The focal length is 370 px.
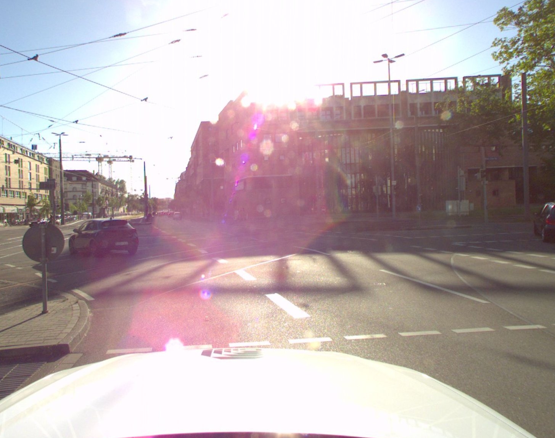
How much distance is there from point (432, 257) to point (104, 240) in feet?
34.8

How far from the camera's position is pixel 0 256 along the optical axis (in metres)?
14.3

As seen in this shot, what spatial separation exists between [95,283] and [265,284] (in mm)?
4024

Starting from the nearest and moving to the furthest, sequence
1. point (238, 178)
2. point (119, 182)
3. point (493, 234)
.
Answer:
point (493, 234)
point (119, 182)
point (238, 178)

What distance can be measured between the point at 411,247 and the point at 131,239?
10.0 m

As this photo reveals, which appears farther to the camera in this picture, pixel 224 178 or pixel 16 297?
pixel 224 178

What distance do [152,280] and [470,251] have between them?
9806mm

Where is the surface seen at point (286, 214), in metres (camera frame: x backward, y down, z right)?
(-57.72, -0.79, 0.98)

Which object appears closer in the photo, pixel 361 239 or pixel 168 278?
pixel 168 278

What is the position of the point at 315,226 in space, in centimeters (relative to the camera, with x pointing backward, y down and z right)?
(-2796, 54, 259)

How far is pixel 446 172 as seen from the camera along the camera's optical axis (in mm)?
58505

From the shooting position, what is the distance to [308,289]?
7.12 m

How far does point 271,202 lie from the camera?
2263 inches

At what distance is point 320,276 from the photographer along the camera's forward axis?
827 centimetres

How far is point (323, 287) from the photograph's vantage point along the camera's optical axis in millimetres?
7382

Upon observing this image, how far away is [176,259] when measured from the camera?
12329 mm

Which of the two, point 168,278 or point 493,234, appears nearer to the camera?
point 168,278

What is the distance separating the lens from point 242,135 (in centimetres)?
5993

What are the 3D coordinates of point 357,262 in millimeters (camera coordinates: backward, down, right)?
(-10324, 1149, 2044)

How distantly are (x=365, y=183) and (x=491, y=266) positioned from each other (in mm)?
46703

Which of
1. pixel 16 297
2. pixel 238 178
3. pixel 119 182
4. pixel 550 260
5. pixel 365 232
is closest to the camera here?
pixel 16 297

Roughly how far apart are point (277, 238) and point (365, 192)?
127ft

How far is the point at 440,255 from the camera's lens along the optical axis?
455 inches
